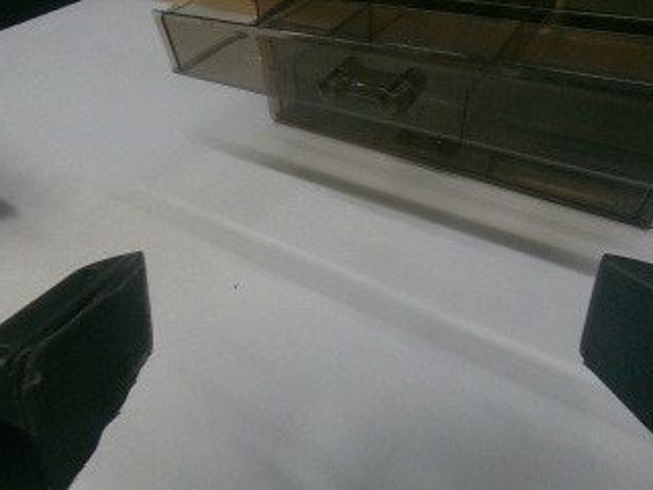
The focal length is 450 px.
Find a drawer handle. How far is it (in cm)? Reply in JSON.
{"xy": [354, 82], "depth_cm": 16.7}
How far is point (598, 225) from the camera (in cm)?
21.8
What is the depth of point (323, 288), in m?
0.203
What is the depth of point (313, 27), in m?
0.250
